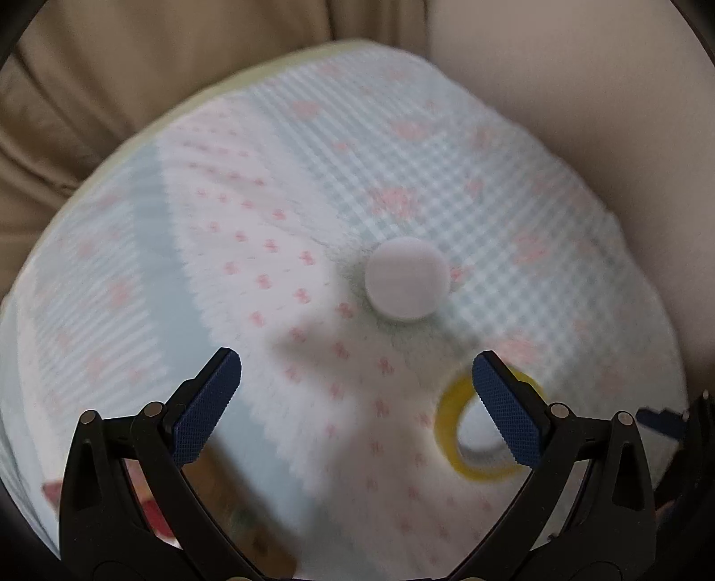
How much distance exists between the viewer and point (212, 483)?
0.525 feet

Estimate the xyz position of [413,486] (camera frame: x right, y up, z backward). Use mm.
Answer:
(49, -181, -185)

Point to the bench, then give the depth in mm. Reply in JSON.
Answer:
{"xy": [133, 286], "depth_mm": 251}

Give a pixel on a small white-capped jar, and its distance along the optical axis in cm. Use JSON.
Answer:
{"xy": [408, 278], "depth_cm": 20.9}

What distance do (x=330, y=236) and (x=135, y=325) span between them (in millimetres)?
249

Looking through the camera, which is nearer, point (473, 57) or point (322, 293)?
point (322, 293)

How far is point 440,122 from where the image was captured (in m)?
0.31

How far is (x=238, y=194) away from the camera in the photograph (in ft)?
0.93

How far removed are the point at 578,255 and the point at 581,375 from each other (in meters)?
0.14

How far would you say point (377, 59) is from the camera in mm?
372

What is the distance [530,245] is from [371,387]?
0.22m

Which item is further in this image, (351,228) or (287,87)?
(287,87)

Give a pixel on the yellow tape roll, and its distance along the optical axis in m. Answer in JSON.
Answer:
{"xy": [452, 436], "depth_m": 0.172}

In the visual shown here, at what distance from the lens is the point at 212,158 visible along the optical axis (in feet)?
1.00

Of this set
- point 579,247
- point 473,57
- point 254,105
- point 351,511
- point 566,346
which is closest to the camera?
point 351,511

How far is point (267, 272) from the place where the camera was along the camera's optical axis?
0.828 ft

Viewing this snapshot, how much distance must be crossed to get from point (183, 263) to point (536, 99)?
62.8 cm

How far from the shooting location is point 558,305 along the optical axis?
0.755ft

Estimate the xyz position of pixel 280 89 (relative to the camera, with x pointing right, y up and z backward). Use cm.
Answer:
(-12.1, 29.7, -34.7)

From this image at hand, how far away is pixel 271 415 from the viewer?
0.21m
